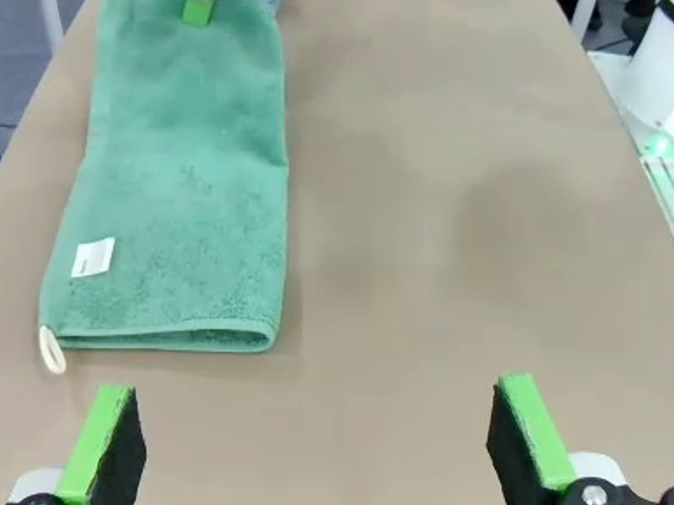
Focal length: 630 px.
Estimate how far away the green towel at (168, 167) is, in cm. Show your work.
True size ≈ 17.1 cm
Endpoints: (80, 165), (286, 171)
Size in the image = sqrt((286 - 80)^2 + (171 - 165)^2) = 206 px
Depth = focal length * true size / size in the image = 630 * 17.1 / 206 = 52.3 cm
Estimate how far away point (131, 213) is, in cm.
46.7
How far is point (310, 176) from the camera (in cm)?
52.1
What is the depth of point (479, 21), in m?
0.705
